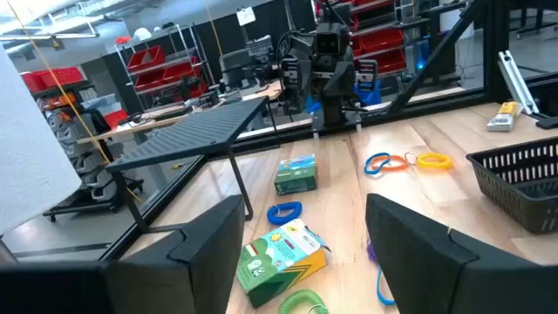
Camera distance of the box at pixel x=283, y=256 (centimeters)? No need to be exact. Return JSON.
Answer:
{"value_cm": 32}
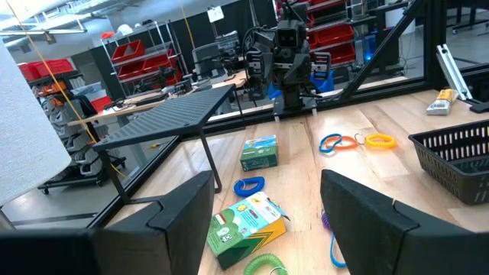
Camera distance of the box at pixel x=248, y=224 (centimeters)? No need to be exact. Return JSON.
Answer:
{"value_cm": 32}
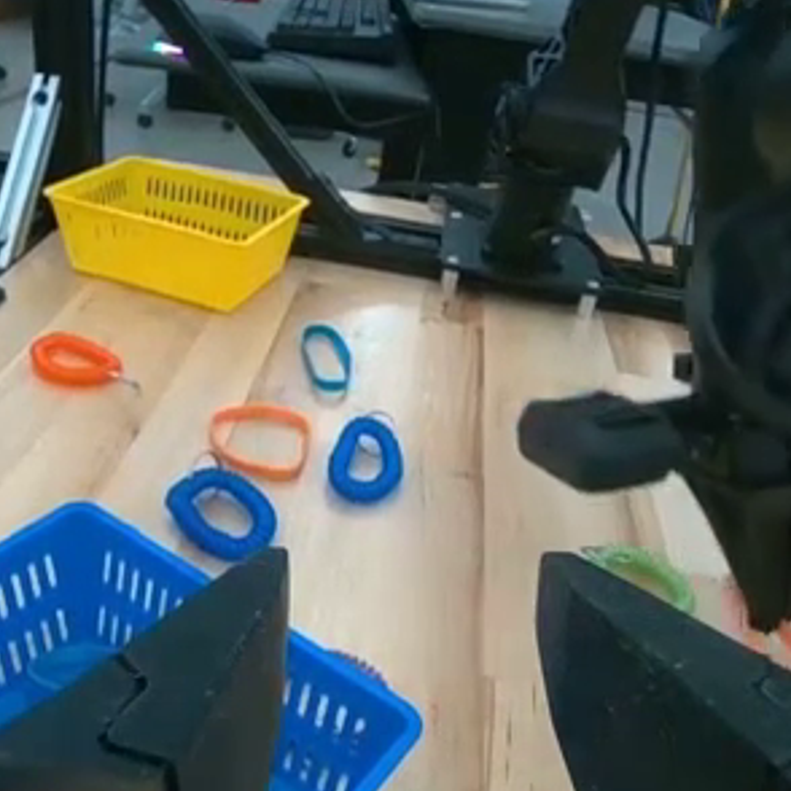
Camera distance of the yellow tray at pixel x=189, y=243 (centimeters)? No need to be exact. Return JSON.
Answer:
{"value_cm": 57}
